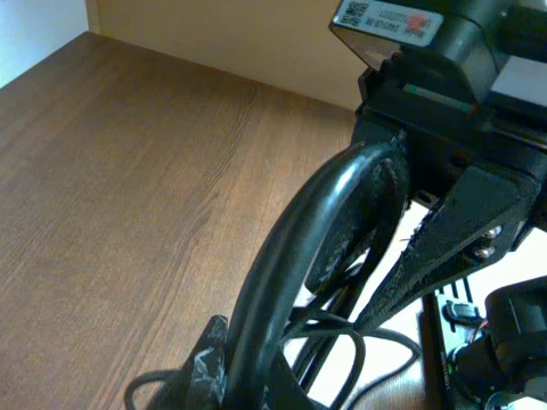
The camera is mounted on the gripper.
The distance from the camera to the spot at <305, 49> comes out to 76.5 centimeters.
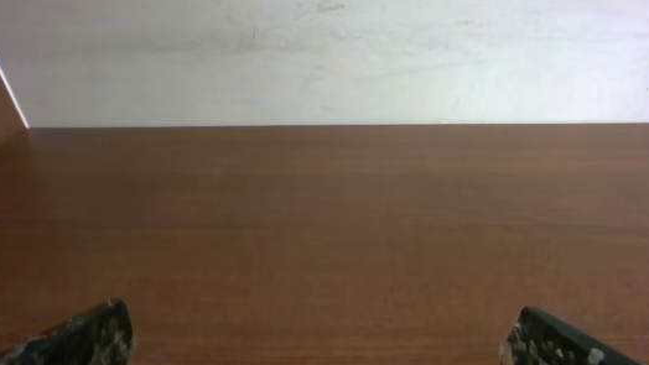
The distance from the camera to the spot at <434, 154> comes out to 52.9 centimeters.
